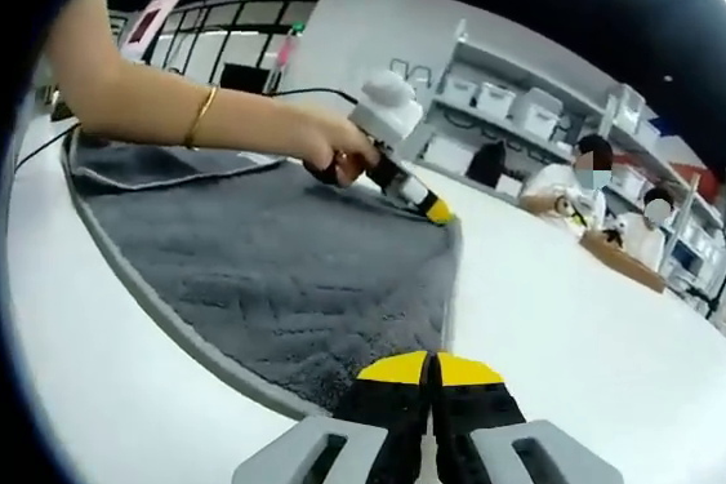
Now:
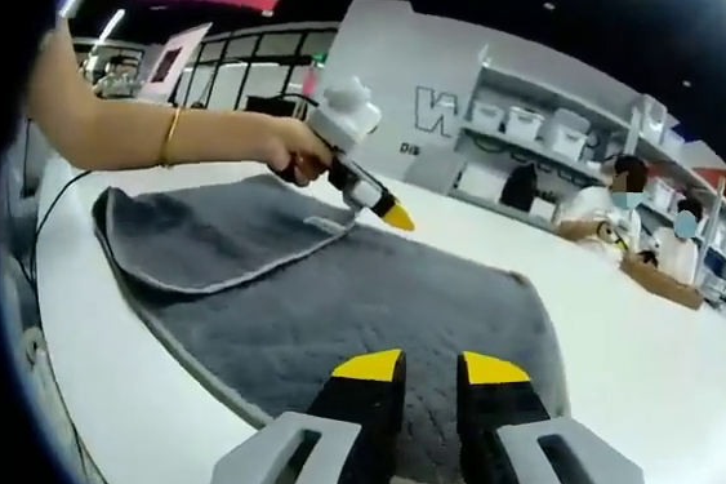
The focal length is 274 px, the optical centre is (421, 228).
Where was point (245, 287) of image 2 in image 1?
[166, 189]
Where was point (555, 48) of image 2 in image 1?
[536, 31]
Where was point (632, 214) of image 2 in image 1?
[597, 195]
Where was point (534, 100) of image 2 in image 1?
[508, 77]
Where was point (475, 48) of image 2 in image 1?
[452, 23]
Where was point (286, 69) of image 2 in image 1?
[265, 37]
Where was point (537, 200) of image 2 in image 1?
[504, 177]
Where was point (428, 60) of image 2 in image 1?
[406, 33]
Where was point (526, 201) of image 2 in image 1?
[493, 178]
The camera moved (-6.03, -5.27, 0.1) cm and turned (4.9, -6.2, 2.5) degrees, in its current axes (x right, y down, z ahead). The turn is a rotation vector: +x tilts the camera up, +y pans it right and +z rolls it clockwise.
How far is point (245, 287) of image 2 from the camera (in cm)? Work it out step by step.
Same point in image 1: (166, 189)
Lens distortion: too large to triangulate
Estimated depth ~ 16.9 cm
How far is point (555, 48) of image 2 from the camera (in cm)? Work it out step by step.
Same point in image 1: (536, 31)
Lens distortion: too large to triangulate
Estimated depth ~ 232.9 cm
